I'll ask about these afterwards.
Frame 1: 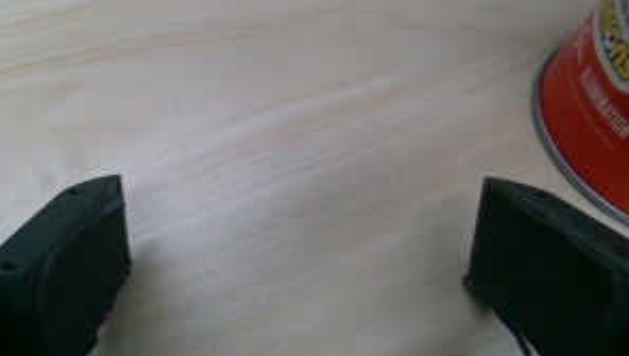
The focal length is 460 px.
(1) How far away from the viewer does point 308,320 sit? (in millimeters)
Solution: About 99mm
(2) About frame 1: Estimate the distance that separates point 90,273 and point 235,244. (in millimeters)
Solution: About 40mm
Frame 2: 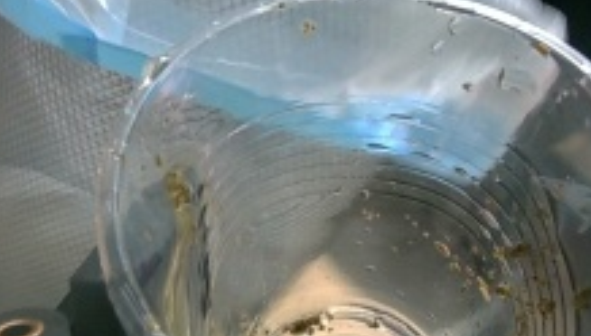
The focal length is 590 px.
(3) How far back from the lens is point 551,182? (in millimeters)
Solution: About 94mm
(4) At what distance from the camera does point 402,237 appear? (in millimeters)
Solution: About 137mm
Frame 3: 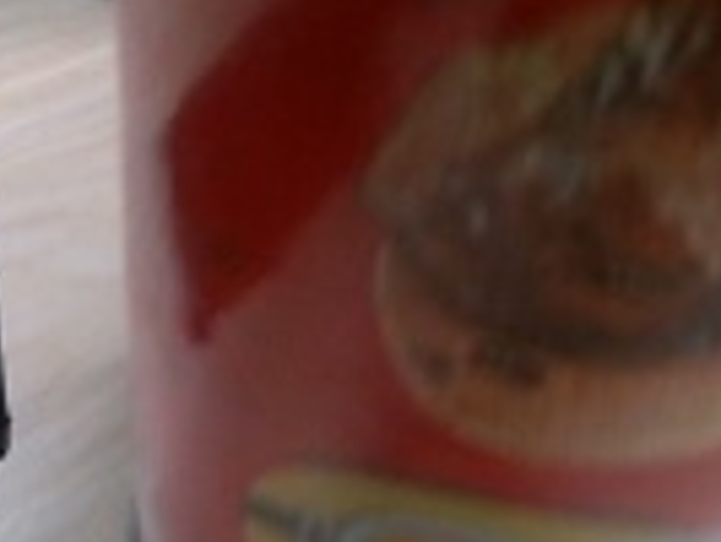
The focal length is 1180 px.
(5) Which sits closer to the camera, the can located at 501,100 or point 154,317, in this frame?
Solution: The can located at 501,100
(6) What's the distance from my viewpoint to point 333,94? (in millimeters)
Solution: About 57mm
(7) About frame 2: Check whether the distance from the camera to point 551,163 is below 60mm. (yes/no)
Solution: No
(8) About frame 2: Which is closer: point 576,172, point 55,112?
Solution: Point 576,172
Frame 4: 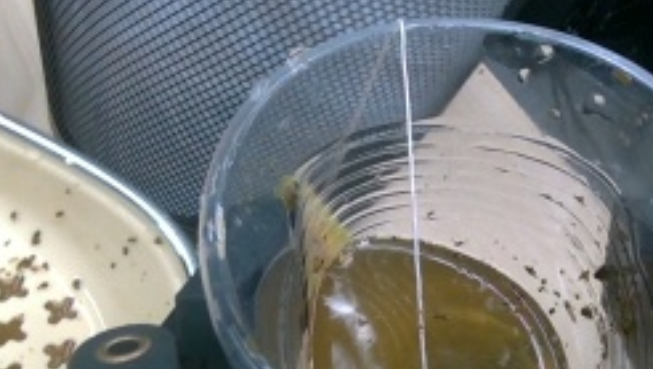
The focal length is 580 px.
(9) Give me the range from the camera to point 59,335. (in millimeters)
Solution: About 142mm
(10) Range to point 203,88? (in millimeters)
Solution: About 219mm
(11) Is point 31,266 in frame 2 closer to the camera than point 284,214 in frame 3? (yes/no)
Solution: No
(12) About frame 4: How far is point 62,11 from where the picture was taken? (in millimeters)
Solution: About 238mm
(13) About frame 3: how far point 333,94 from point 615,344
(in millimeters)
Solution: About 24mm
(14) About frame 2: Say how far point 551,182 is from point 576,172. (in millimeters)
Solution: About 5mm
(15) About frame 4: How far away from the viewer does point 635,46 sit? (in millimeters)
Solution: About 1878mm
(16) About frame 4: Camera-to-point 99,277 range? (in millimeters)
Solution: About 148mm
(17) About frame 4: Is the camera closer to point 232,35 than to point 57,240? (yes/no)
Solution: No
